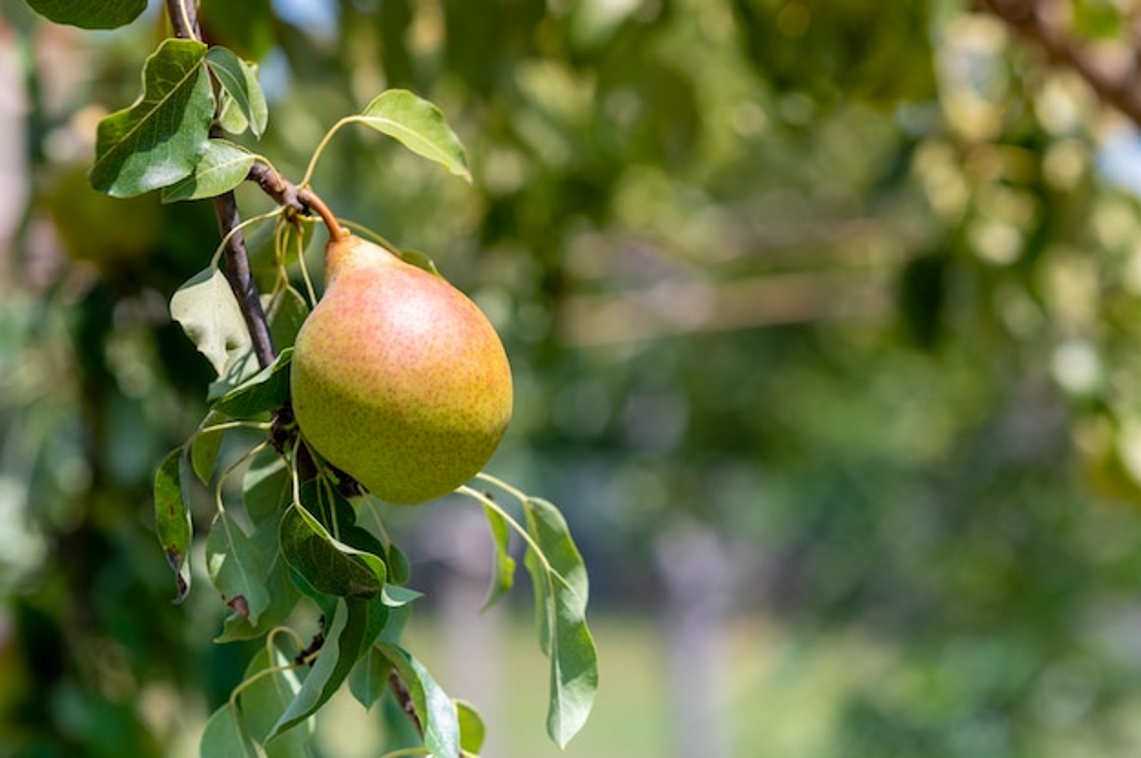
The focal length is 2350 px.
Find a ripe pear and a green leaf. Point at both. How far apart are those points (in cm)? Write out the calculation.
Ripe pear: at (400, 374), depth ≈ 71.6 cm
Green leaf: at (562, 620), depth ≈ 76.0 cm
Gap across the image ≈ 9.4 cm
Depth gap = 76.0 − 71.6 = 4.4 cm
Straight-line distance = √(gap across the image² + depth gap²) = √(9.4² + 4.4²) = 10.4 cm
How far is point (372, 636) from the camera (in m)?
0.703
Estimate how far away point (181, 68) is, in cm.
73.1
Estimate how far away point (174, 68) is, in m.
0.730
